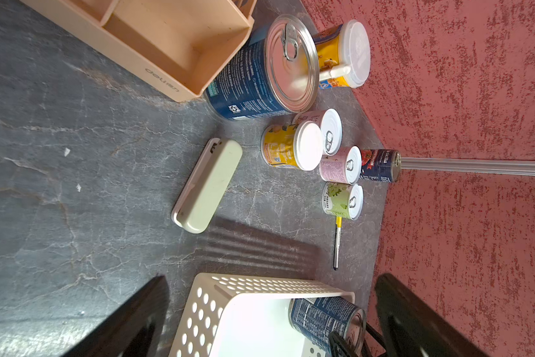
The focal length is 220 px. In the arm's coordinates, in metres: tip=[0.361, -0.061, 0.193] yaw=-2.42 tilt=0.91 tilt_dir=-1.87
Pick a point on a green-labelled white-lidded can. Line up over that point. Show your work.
Green-labelled white-lidded can: at (343, 202)
Spot straight below the gripper: (139, 211)
Error right in the picture: about 0.360 m
Error up in the picture: about -0.041 m, after correcting for the viewing angle (in raw pixels, the point is above the landing spot)
Picture right, in the arm's axes = (cos(yaw), sin(yaw)) = (cos(-2.42), sin(-2.42)) = (-0.751, -0.661)
Picture up, in the arm's axes = (-sin(yaw), cos(yaw)) = (0.661, -0.751)
Move = error right * picture right + error up * picture up = 0.360 * (-0.751, -0.661) + (-0.041) * (0.661, -0.751) = (-0.297, -0.207) m
Target = tip + move = (0.361, -0.061) + (-0.297, -0.207) = (0.064, -0.268) m
Length of the move = sqrt((-0.297)^2 + (-0.207)^2) = 0.362 m
Lined up before moving (within 0.02 m)? 0.362 >= 0.02, so no
